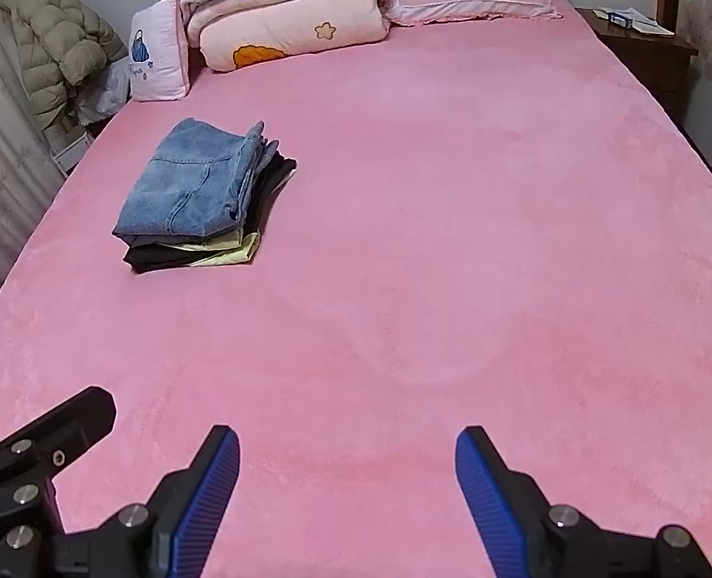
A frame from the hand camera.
If you measured from the camera, how much farther would pixel x=337, y=246 be than pixel x=354, y=336 (mm)? Roughly is fine. Just the number.
108
If you measured from the camera, how much farther would pixel x=80, y=29 be than pixel x=360, y=465 (mm)? Roughly is fine. Just the number.
894
If you measured from the camera, how much farther would pixel x=72, y=195 be than pixel x=571, y=524 (mm)? Roughly is fine. Just the number.
910
Work out how far pixel x=247, y=181 is from the camera's viewpoint. I need it in mm. Roughly is fine. Just the number.
619
